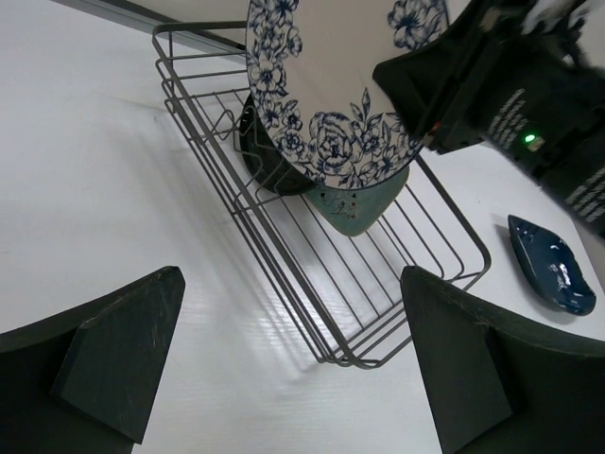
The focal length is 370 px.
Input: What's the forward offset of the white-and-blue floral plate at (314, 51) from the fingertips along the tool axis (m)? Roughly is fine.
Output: about 0.25 metres
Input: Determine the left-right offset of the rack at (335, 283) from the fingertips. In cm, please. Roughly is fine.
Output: right: 4 centimetres
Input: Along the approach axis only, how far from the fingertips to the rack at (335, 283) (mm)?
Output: about 158 millimetres
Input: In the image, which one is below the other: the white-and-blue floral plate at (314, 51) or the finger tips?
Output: the finger tips
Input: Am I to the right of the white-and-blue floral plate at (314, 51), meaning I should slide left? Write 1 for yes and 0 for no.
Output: 0
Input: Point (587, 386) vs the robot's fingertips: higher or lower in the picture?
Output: lower
